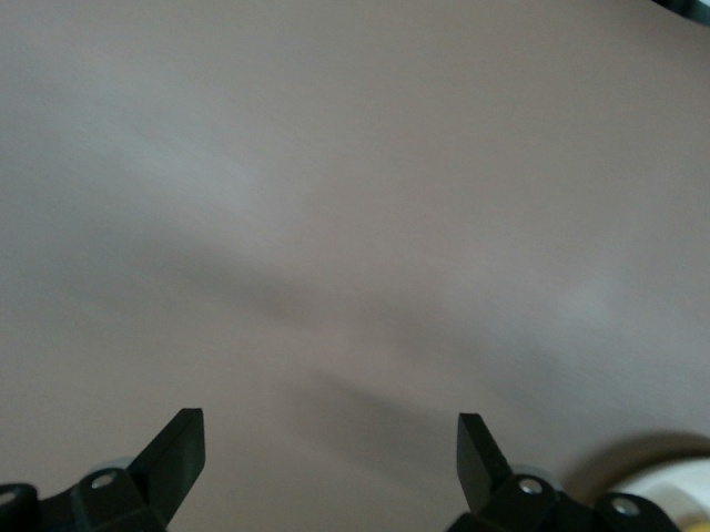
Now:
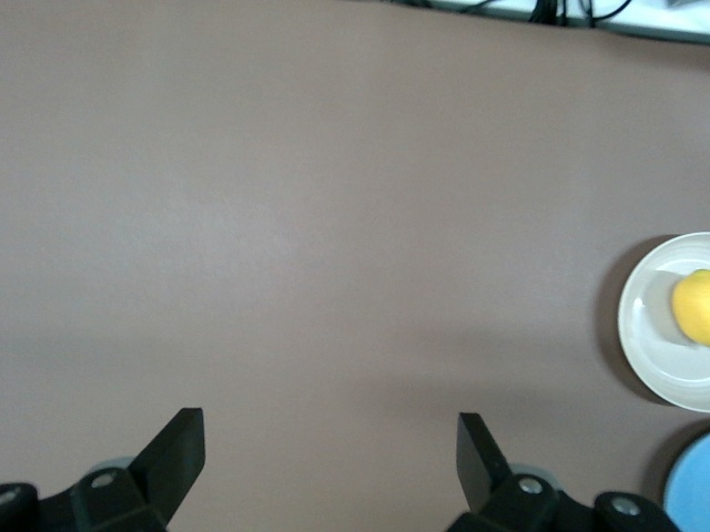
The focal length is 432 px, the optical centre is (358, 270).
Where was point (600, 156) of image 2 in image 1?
[648, 272]
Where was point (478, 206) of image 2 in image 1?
[411, 286]
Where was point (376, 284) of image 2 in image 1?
[189, 358]
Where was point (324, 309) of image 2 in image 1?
[86, 371]
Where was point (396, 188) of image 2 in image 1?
[279, 206]
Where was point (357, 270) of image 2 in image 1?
[164, 325]
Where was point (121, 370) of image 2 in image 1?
out of view
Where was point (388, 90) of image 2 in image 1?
[327, 22]
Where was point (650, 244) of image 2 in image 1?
[670, 443]
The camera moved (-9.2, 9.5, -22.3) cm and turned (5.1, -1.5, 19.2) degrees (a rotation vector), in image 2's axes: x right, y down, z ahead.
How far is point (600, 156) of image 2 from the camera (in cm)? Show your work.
In image 1: (648, 272)
Lens distortion: small
Corrected for the turn = (648, 272) rotated by (-5.1, 1.5, -19.2) degrees = (653, 211)
Disparity in y = 211 - 156 = 55 px
Pixels from centre = 211 - 270 = -59 px
Depth = (focal length * move down - pixels from centre * move ahead) / disparity = (432 * 9.5 - (-59) * (-22.3)) / 55 = (4104 - 1315.7) / 55 = 2788.3 / 55 = 50.7 cm
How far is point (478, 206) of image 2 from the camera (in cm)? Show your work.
In image 1: (411, 286)
Lens distortion: small
Corrected for the turn = (411, 286) rotated by (-5.1, 1.5, -19.2) degrees = (431, 304)
Disparity in y = 304 - 206 = 98 px
Pixels from centre = 304 - 270 = 34 px
Depth = (focal length * move down - pixels from centre * move ahead) / disparity = (432 * 9.5 - 34 * (-22.3)) / 98 = (4104 - (-758.2)) / 98 = 4862.2 / 98 = 49.6 cm
